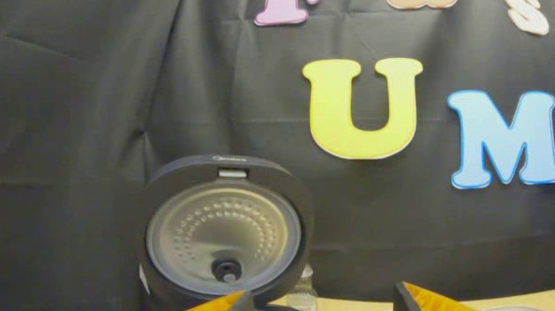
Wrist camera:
(1) Which one is less deep in the scene, the spot at 171,274 or the spot at 426,75?
Solution: the spot at 171,274
(2) Pick the farther one: the spot at 482,259 or the small logo at 232,159.
Solution: the spot at 482,259
(3) Please give distance of the spot at 312,298 from the small logo at 232,159. Give it in centimeters.
Solution: ~39.1 cm
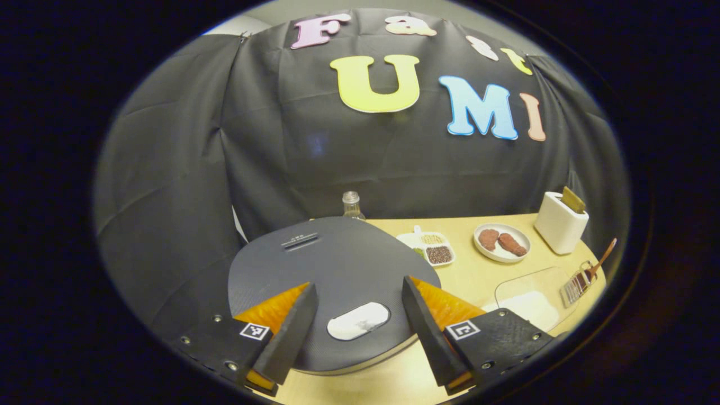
(4) Which one is less deep in the scene, the closed rice cooker at 332,281 or the spot at 424,218?
Solution: the closed rice cooker at 332,281
(5) Pick the farther one: the spot at 312,288 or the spot at 439,227.
Solution: the spot at 439,227
(6) Please give distance of the spot at 233,200 from the closed rice cooker at 332,281. Give it in centimeters.
Solution: ~76.7 cm
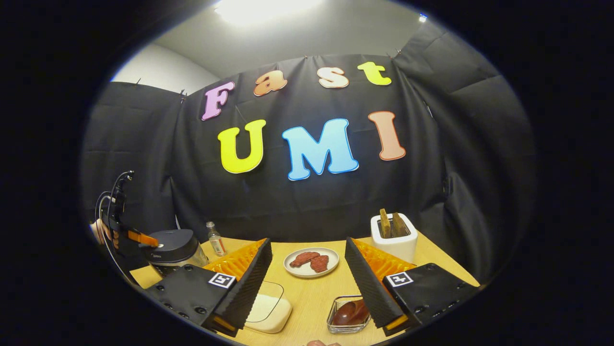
(7) Which one is less deep in the scene, the spot at 279,287 or the small bottle at 217,239?
Solution: the spot at 279,287
(8) Pick the farther one: the spot at 299,244 or the spot at 193,131.
Solution: the spot at 193,131
(9) Please give distance of the small bottle at 217,239 from the spot at 279,287. Give it in centimeters.
Solution: ~39.6 cm
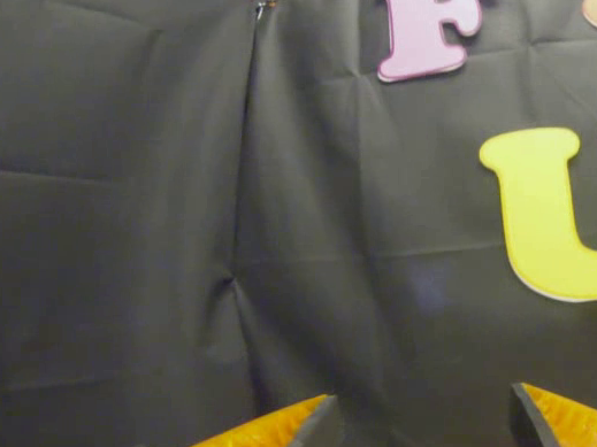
(10) Which one is less deep in the scene, the spot at 519,340 or the spot at 245,395?
Solution: the spot at 519,340
(11) Pick the farther one: the spot at 413,251 or the spot at 559,274.
Solution: the spot at 413,251
(12) Please give distance of the spot at 370,186 from the spot at 559,274. Give it in centimeters.
Solution: ~38.8 cm
